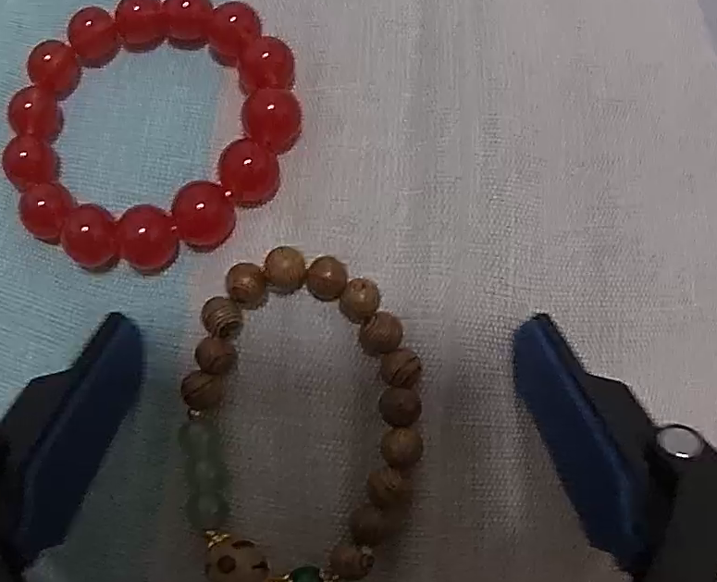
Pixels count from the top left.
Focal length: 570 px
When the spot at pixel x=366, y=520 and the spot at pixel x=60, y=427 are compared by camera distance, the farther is the spot at pixel x=366, y=520.
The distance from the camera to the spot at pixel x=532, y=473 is 11.0 centimetres.
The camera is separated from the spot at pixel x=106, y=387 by 9.3 centimetres.
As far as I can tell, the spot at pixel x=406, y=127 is 12.5 centimetres from the camera.
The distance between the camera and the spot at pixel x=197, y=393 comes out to 10.7 centimetres.
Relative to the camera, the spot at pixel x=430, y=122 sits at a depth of 12.6 centimetres.
